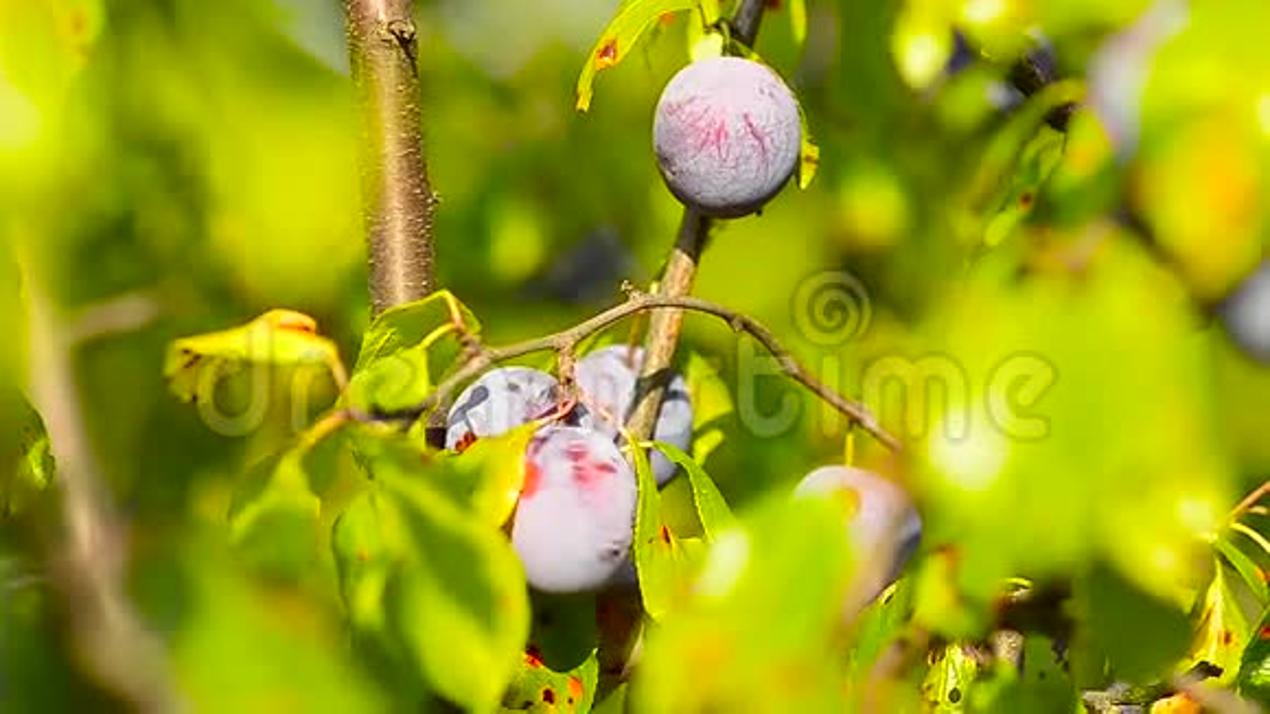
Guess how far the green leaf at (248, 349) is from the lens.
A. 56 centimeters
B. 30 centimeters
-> A. 56 centimeters
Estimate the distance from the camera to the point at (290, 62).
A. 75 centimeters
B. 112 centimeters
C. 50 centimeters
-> A. 75 centimeters
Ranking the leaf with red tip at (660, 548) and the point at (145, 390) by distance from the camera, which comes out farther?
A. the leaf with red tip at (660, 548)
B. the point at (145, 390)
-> B. the point at (145, 390)
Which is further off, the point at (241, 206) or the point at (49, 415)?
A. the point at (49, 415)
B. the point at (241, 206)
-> B. the point at (241, 206)
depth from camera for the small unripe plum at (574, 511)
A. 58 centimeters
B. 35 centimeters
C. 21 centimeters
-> A. 58 centimeters
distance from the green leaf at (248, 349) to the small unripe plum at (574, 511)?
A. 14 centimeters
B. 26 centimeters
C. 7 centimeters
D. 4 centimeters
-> C. 7 centimeters
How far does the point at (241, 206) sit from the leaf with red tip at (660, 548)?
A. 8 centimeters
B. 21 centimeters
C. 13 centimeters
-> B. 21 centimeters
